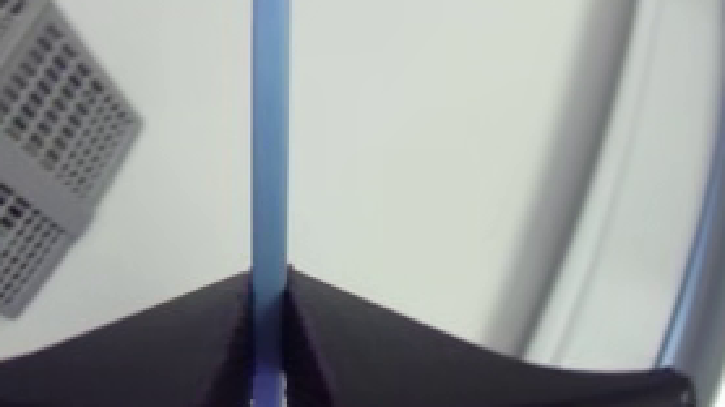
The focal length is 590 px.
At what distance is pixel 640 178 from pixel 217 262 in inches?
8.55

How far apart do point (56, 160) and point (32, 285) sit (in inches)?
2.85

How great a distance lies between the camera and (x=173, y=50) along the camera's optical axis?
351mm

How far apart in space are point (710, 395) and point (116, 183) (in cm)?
31.6

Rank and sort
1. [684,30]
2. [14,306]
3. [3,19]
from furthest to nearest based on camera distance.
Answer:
[684,30]
[14,306]
[3,19]

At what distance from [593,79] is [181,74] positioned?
24.1 cm

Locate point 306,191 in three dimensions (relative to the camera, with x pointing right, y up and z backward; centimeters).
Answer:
(-2.8, 0.6, -30.1)

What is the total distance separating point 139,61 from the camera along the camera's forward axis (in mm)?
351

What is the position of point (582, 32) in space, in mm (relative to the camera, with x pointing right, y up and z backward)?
(131, 95, -319)

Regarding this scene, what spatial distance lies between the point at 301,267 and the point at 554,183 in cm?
13.1

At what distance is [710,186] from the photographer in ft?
0.889

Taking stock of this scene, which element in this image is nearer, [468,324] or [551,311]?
[551,311]

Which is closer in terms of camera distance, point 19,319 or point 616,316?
point 616,316

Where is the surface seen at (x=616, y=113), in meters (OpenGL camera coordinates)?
(0.113, 0.036, -0.242)

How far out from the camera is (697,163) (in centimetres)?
27.8

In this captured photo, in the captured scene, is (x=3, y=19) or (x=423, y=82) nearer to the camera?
(x=3, y=19)

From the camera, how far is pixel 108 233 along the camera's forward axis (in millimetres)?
304

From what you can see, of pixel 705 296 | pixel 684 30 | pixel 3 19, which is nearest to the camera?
pixel 3 19

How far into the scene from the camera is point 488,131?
302 millimetres

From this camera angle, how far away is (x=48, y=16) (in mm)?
223

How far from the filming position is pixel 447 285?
0.273 meters

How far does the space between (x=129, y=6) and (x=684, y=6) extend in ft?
1.219

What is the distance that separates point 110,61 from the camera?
0.354 metres
